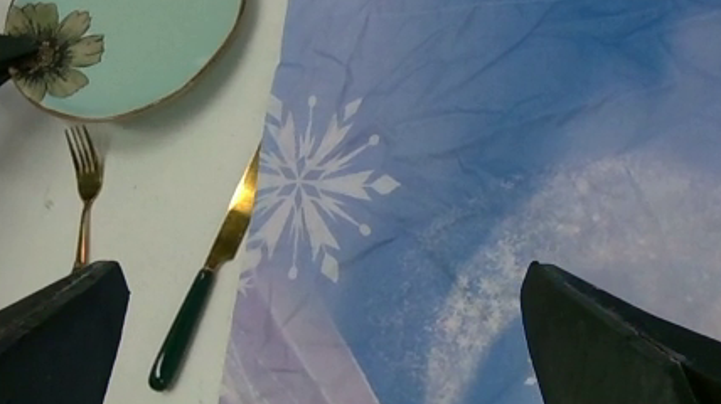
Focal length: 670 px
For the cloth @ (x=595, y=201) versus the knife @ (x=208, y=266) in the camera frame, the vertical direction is up.
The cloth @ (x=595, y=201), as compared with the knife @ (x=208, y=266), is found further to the right in the image.
